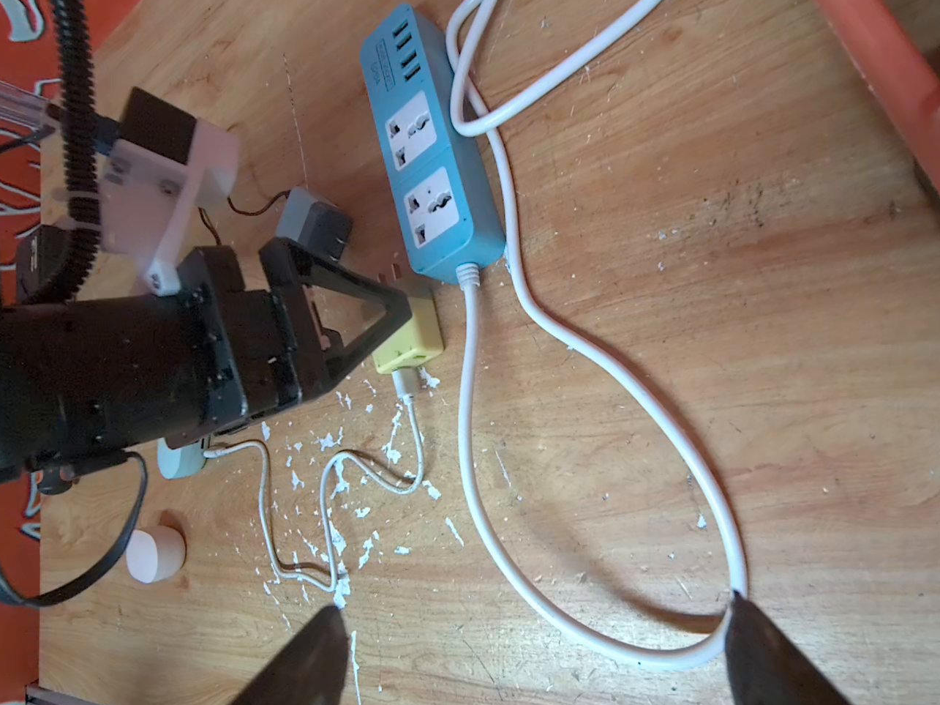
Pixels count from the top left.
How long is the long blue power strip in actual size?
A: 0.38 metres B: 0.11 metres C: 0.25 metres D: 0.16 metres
D
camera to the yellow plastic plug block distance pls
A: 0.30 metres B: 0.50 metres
A
